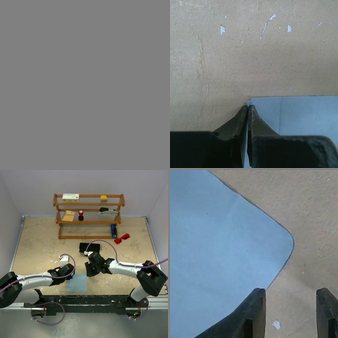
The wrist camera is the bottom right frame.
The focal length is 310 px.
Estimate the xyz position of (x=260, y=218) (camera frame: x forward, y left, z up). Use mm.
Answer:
(164, -4, 19)

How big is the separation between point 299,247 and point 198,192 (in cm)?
6.3

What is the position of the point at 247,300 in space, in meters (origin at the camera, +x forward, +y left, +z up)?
(0.122, 0.002, -0.018)

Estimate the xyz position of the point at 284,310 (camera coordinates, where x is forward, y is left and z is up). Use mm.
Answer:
(180, -18, -33)

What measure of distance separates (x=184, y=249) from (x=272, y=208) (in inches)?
2.56

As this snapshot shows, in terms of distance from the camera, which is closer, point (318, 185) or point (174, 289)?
point (318, 185)

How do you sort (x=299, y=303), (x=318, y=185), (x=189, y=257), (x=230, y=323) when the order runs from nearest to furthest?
(x=230, y=323) < (x=318, y=185) < (x=299, y=303) < (x=189, y=257)

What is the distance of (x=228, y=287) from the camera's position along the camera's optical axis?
0.623ft

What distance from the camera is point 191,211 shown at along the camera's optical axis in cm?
18.0

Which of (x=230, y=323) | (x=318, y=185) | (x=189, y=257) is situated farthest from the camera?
(x=189, y=257)

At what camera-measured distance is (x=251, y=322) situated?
99 millimetres

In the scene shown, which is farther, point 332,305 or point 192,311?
point 192,311

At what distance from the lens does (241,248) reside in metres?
0.176

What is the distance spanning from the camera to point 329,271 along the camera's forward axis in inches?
6.24

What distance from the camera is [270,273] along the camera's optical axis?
17.4 centimetres

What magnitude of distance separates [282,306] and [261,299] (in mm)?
53

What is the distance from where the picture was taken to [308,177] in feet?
0.478

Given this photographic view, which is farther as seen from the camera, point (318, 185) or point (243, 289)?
point (243, 289)

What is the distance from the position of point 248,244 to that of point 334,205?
5.3 cm

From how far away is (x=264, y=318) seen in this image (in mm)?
137

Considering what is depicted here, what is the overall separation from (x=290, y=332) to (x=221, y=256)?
0.200ft

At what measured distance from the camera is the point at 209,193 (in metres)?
0.171

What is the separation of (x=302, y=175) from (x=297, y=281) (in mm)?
57
